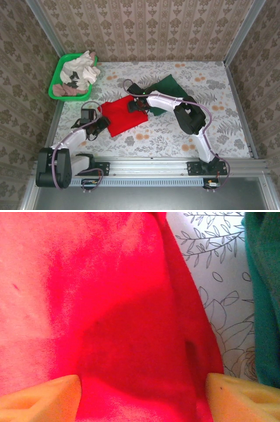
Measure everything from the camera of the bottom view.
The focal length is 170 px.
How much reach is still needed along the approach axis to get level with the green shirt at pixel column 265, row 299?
0.6 inches
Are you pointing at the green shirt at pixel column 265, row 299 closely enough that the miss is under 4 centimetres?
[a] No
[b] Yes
[a] No
